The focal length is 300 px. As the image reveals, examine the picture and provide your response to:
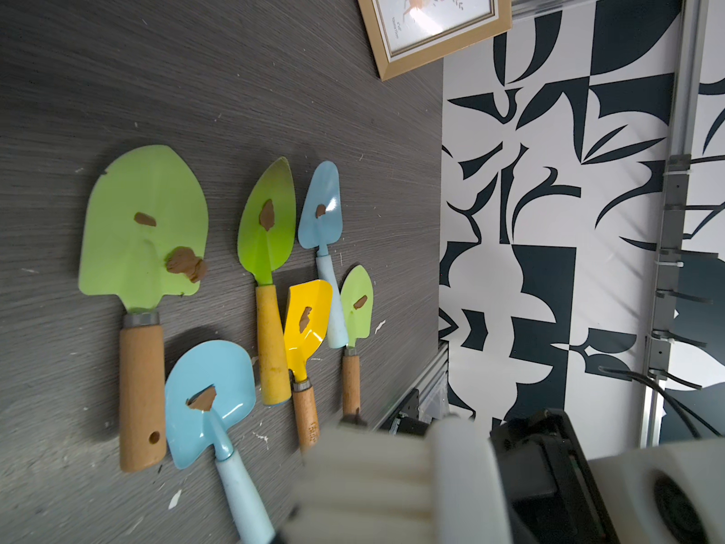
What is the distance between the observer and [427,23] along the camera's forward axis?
385mm

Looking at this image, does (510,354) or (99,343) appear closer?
(99,343)

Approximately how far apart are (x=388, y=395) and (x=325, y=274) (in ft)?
0.974

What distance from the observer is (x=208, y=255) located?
25.7 centimetres

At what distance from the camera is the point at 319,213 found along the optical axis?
1.125ft

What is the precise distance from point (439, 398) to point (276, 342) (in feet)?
1.969

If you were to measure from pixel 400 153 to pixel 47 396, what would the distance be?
18.64 inches

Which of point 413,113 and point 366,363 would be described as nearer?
point 366,363

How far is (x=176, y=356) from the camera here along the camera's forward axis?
246mm

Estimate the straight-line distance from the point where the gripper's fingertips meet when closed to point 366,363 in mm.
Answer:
388

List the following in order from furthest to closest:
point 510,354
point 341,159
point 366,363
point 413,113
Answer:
point 510,354
point 413,113
point 366,363
point 341,159

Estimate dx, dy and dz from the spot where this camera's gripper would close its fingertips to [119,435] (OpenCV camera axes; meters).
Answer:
(-0.153, 0.043, 0.105)

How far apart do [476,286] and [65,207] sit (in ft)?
2.332

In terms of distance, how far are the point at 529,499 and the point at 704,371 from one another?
2.506 ft

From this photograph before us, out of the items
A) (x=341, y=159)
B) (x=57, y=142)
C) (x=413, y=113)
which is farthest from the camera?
(x=413, y=113)

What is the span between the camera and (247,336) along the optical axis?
0.295 m

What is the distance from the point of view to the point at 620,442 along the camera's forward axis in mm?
611

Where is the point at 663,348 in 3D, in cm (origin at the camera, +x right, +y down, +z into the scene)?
(58.1, 13.9, 52.8)

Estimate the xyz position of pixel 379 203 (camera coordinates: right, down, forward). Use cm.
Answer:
(3.0, -10.0, 46.7)

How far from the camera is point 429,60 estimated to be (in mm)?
408

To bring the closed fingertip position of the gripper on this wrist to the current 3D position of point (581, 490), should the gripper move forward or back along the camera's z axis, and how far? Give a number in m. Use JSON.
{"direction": "forward", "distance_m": 0.034}

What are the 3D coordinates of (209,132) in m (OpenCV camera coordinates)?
(-0.117, -0.102, 0.247)

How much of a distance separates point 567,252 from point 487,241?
6.69 inches

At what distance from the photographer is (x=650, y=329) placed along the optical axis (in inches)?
21.59

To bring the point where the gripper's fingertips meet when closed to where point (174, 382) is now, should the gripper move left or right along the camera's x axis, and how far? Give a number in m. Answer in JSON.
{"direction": "left", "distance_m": 0.142}

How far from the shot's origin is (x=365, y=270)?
439 mm
